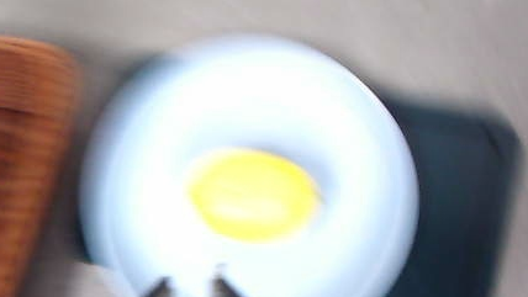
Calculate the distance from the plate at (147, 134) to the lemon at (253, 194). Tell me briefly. Just about 10.3 cm.
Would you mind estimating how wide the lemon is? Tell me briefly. Something like 5.4 cm.
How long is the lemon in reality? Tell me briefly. 7.6 cm end to end.
